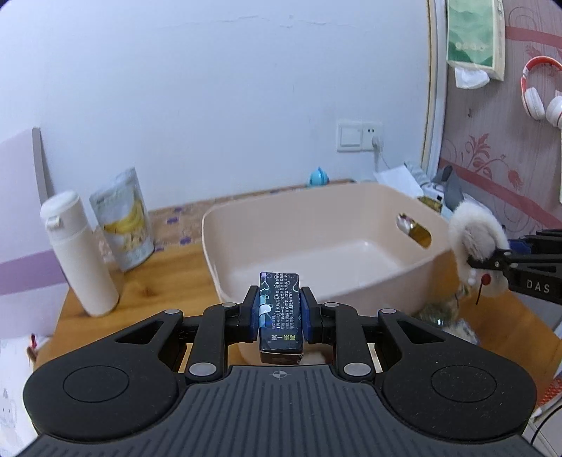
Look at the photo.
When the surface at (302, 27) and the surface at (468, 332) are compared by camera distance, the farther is the surface at (302, 27).
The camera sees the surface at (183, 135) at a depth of 552 mm.
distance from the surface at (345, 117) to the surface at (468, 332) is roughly 617 mm
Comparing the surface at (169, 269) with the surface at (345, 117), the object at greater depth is the surface at (345, 117).
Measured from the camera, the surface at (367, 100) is 668 mm away.
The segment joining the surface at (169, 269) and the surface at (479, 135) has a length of 918 mm.
